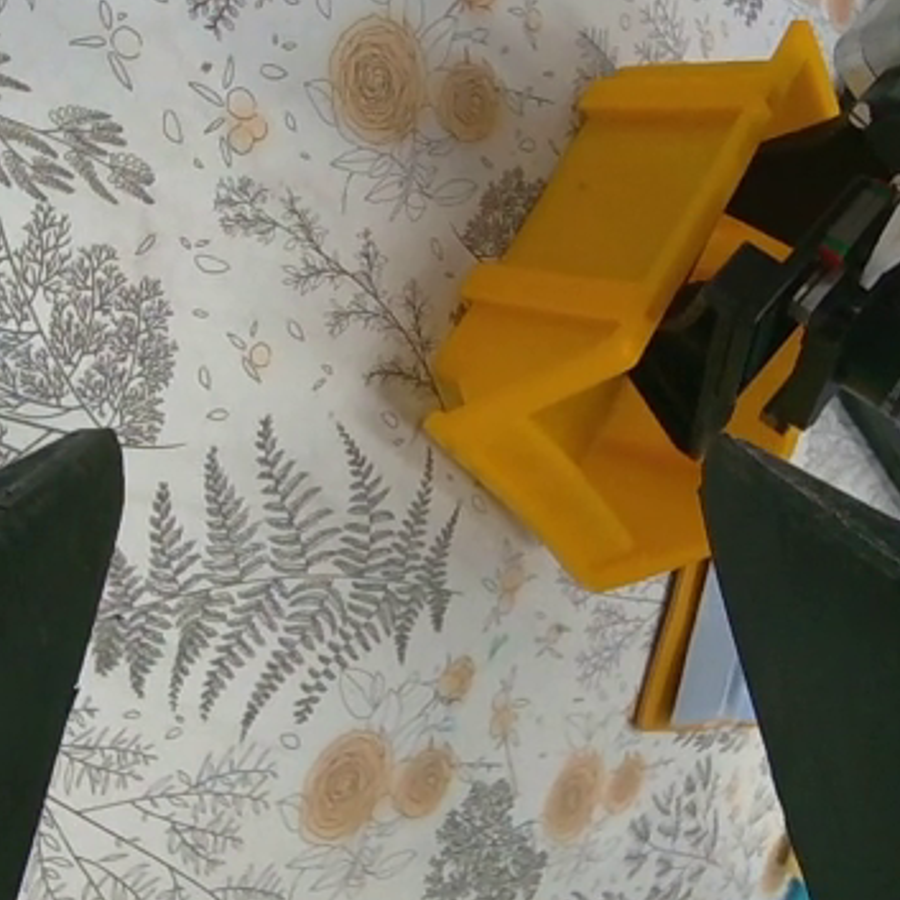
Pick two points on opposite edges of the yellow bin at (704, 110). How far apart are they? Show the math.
Actual span ≈ 17.6 cm
Edges: (547, 540), (685, 65)
Span in pixels = √((685 − 547)² + (540 − 65)²) = 495 px
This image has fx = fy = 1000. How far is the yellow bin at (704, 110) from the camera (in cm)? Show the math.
Distance from the camera = focal length × actual span / span in pixels = 1000 × 17.6 / 495 = 35.6 cm
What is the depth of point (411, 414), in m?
0.341
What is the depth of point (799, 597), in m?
0.112
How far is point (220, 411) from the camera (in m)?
0.288
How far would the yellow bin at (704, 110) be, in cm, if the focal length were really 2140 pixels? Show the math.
Distance from the camera = focal length × actual span / span in pixels = 2140 × 17.6 / 495 = 76.1 cm
